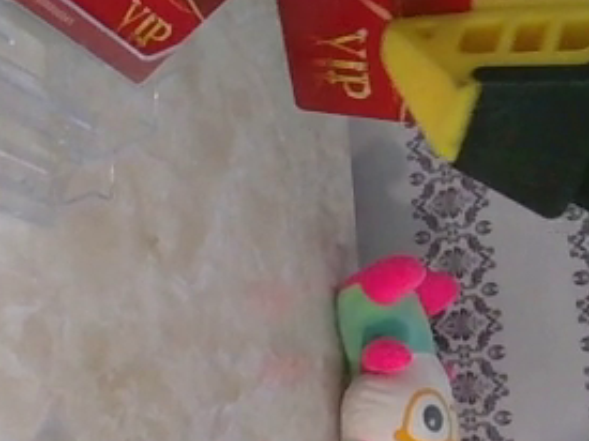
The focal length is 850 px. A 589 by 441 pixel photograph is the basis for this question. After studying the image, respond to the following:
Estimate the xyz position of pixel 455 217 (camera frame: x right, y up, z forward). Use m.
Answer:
(0.148, 0.000, 0.853)

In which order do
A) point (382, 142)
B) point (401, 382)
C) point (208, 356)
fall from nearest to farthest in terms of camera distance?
1. point (208, 356)
2. point (401, 382)
3. point (382, 142)

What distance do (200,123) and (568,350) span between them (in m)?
0.44

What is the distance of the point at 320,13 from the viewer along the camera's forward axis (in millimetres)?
256

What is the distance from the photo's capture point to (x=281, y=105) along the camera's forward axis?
66.5cm

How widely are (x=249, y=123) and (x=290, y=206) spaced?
0.263 ft

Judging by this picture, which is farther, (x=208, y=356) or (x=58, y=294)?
(x=208, y=356)

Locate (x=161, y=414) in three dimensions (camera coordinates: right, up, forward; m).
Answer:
(-0.065, -0.096, 0.409)

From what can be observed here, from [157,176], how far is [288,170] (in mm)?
213

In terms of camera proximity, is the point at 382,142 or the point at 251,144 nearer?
the point at 251,144

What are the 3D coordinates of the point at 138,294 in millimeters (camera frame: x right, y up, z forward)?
(-76, -36, 409)

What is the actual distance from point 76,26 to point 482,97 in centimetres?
14.5

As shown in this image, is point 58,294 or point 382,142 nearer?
point 58,294

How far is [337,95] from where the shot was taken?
28.1cm

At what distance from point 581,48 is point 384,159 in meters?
0.66

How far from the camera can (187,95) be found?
503 millimetres

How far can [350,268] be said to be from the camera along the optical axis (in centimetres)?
76.7

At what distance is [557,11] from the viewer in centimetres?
23.0

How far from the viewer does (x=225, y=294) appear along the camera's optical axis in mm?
506

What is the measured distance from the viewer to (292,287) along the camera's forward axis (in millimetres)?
620

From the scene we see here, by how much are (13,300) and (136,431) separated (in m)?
0.10

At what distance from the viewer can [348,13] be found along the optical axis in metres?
0.25

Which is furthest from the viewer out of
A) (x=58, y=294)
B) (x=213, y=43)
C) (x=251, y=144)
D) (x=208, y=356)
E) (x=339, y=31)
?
(x=251, y=144)
